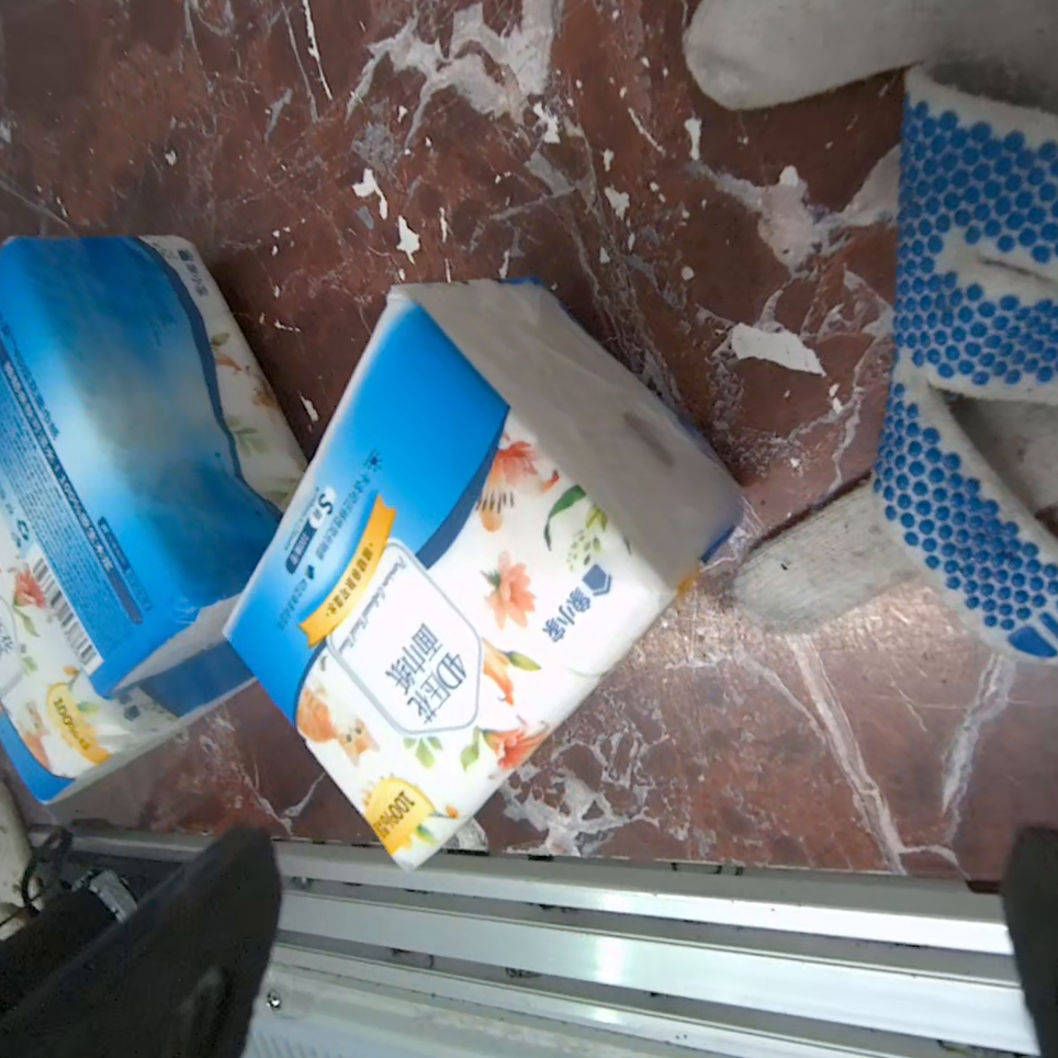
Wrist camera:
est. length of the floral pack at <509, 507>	13 centimeters
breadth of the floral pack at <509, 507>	9 centimeters
